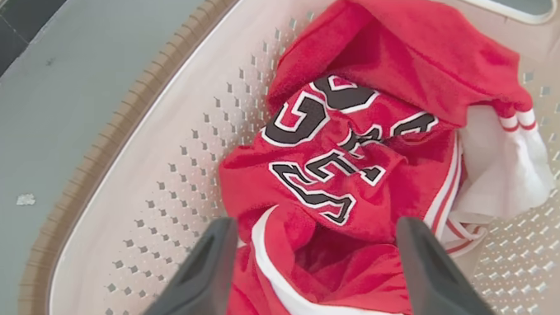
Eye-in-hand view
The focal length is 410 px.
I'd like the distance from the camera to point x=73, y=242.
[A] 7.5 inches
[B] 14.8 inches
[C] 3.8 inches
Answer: A
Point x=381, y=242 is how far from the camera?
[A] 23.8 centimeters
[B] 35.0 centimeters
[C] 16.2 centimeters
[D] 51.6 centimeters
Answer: A
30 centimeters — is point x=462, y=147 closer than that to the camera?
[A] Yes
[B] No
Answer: A
